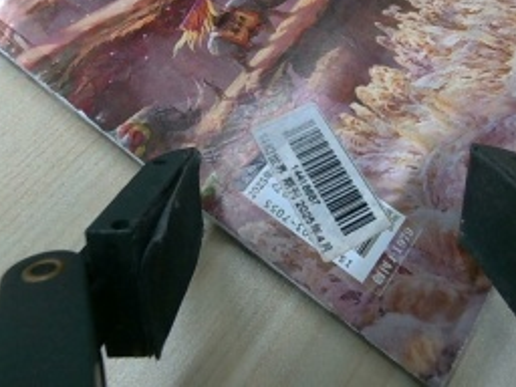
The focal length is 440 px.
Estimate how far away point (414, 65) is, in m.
0.13
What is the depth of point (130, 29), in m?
0.13
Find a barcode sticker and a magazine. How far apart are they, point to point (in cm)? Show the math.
Barcode sticker: pixel (325, 180), depth ≈ 11.5 cm
Magazine: pixel (375, 25), depth ≈ 13.8 cm
Offset across the image ≈ 5.0 cm
Depth offset = 13.8 - 11.5 = 2.3 cm
Straight-line distance = √(offset across the image² + depth offset²) = √(5.0² + 2.3²) = 5.5 cm
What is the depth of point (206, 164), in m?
0.12
